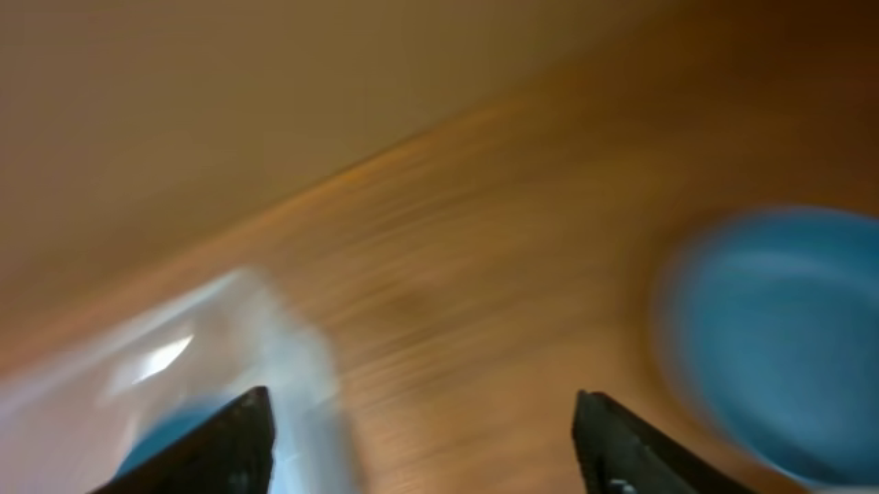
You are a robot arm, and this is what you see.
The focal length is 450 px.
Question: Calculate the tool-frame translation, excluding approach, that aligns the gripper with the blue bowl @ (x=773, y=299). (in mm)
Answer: 278 mm to the right and 121 mm down.

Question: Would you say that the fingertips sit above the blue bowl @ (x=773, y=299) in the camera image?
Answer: No.

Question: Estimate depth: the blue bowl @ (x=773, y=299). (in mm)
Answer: About 365 mm.

